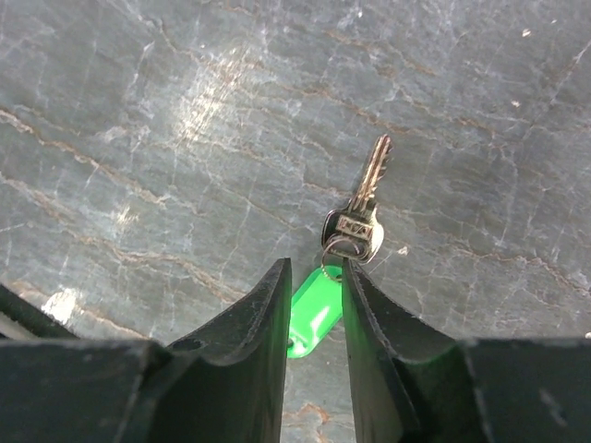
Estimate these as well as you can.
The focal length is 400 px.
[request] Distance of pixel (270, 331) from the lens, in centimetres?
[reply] 9.1 cm
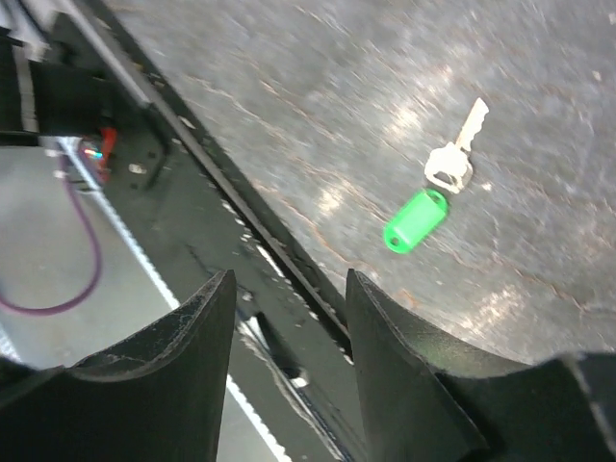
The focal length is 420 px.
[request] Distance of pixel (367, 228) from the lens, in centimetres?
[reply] 28.5 cm
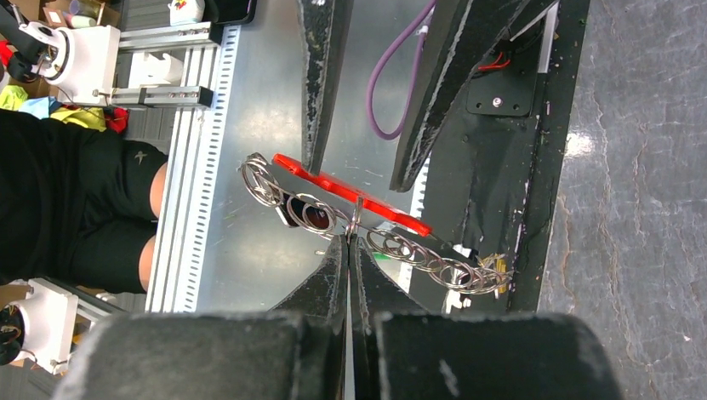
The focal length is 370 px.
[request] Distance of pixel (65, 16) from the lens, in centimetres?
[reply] 205.4 cm
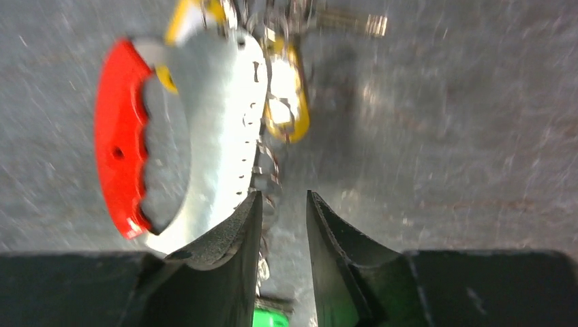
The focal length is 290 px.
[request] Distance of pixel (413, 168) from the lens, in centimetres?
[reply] 14.9 cm
